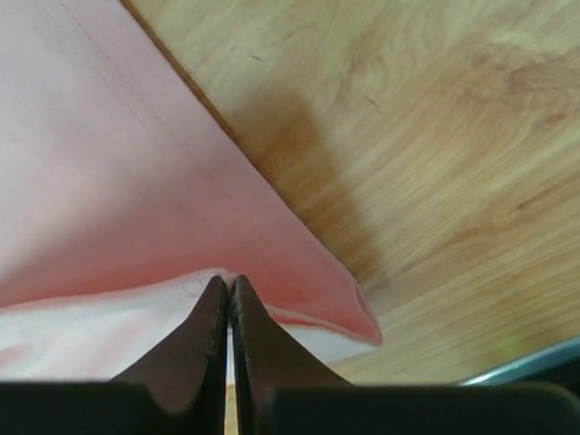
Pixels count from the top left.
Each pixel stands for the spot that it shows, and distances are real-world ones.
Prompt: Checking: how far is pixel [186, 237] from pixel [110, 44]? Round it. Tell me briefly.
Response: From pixel [186, 237] to pixel [110, 44] it is 3 inches.

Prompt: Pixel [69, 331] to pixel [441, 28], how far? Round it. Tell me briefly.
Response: As the crow flies, pixel [69, 331] to pixel [441, 28] is 9 inches.

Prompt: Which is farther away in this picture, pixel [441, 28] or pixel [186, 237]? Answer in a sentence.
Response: Comparing how far pixel [441, 28] and pixel [186, 237] are from the camera, the farther is pixel [186, 237].

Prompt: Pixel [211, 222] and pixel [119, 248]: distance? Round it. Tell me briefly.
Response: From pixel [211, 222] to pixel [119, 248] it is 2 inches.

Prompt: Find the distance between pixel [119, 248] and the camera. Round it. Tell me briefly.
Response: Measured from the camera, pixel [119, 248] is 9 inches away.

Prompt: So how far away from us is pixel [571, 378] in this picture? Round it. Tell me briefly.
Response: Along the camera's viewing axis, pixel [571, 378] is 10 inches out.

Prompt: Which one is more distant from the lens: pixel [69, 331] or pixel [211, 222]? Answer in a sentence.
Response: Of pixel [69, 331] and pixel [211, 222], the one farther from the camera is pixel [69, 331].

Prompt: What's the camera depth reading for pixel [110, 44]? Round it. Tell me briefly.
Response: The camera is separated from pixel [110, 44] by 7 inches.

